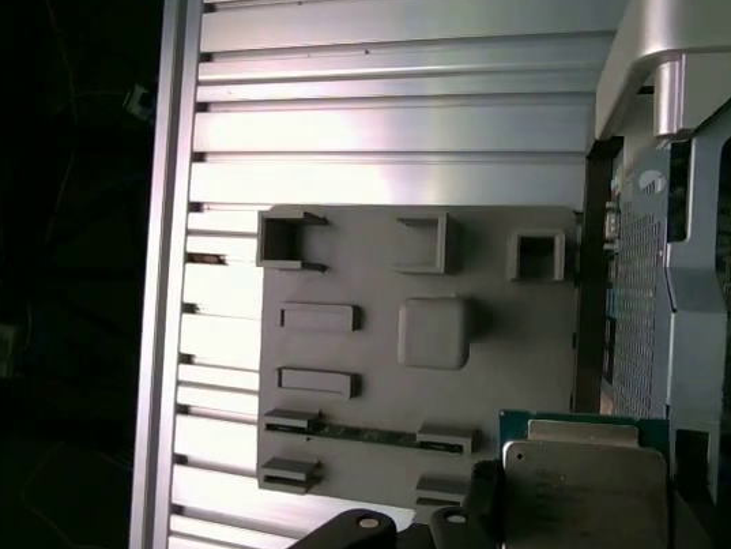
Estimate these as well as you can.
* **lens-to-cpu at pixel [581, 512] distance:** 11.7 centimeters
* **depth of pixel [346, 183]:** 35.0 centimeters
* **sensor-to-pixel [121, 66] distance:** 149.0 centimeters
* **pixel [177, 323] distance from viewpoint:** 37.5 centimeters
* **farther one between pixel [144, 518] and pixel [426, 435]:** pixel [144, 518]
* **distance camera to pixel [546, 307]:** 31.0 centimeters
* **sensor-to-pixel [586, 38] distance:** 30.7 centimeters
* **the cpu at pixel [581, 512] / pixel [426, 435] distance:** 20.2 centimeters
